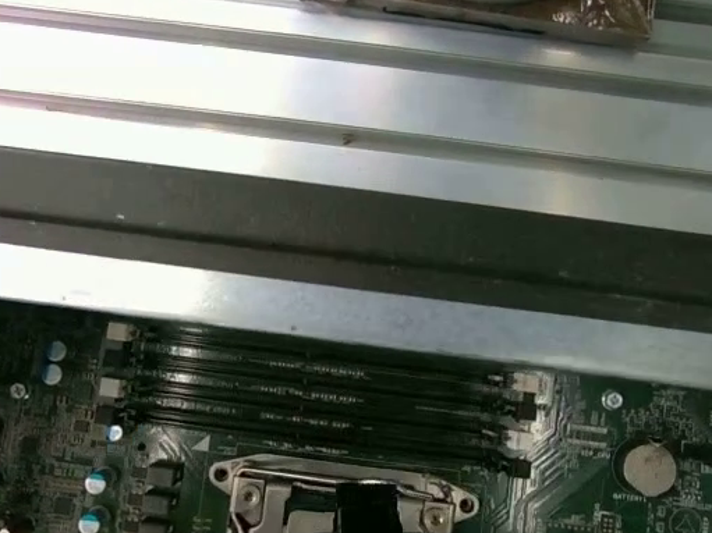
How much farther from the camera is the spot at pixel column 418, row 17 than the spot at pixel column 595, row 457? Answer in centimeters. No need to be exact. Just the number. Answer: 5
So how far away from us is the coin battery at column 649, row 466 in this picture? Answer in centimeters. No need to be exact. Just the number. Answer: 21
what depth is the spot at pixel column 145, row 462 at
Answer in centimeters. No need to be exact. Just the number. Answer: 20
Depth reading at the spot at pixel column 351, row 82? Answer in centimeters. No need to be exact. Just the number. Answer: 25
